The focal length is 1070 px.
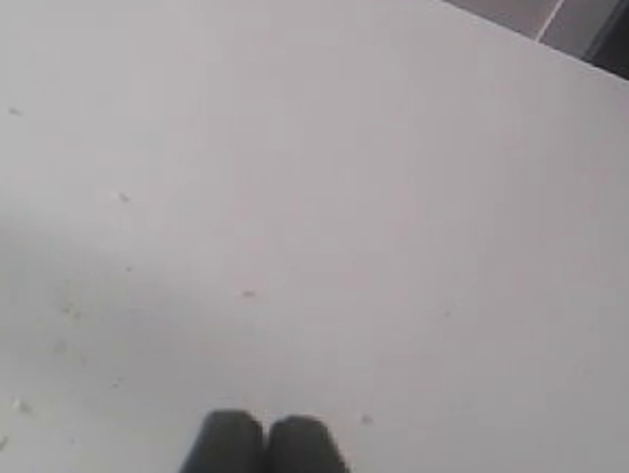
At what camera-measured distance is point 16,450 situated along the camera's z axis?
0.320 m

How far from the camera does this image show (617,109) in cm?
71.6

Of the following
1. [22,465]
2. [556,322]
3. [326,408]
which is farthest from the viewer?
[556,322]

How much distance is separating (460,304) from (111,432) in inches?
7.26

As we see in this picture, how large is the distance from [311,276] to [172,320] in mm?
75

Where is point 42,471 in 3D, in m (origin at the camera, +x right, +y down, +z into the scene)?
(-0.081, 0.070, 0.318)

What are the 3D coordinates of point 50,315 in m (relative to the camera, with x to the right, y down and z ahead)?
(-0.091, 0.027, 0.368)

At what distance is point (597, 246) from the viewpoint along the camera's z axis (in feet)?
1.823

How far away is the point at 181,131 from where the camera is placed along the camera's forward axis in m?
0.491

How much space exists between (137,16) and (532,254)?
0.239 meters

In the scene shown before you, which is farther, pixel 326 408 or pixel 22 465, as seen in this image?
pixel 326 408

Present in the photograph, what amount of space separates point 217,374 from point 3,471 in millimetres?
90

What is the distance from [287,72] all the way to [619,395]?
0.793 ft

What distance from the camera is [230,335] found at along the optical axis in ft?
1.302

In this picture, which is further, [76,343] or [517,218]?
[517,218]

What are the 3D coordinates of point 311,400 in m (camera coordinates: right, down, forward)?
(-0.001, 0.059, 0.388)

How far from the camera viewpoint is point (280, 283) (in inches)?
17.00

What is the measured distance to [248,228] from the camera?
0.452 meters

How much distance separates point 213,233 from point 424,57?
27.2 centimetres

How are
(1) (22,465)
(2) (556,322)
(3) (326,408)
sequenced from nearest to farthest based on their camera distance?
(1) (22,465) → (3) (326,408) → (2) (556,322)

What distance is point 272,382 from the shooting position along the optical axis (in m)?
0.386

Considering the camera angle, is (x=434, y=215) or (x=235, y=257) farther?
(x=434, y=215)

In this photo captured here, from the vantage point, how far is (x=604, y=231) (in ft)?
1.872
